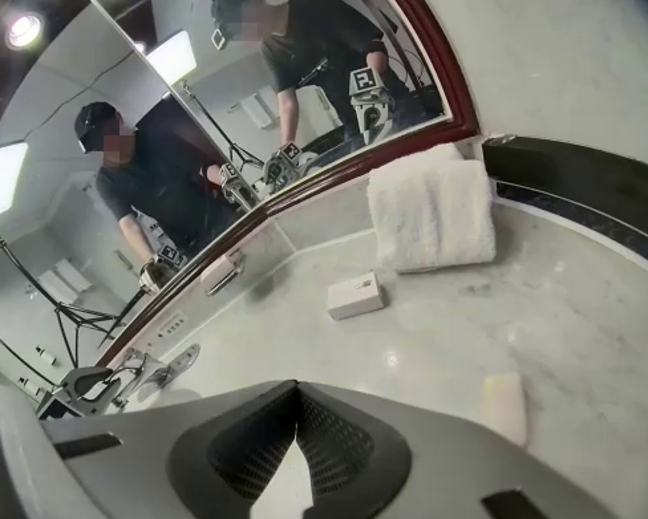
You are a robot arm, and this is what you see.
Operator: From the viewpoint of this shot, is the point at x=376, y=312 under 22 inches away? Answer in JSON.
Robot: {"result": true}
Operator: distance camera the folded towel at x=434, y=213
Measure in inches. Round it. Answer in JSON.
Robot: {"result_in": 8}
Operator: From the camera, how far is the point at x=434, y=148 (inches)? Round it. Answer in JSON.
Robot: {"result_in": 9}
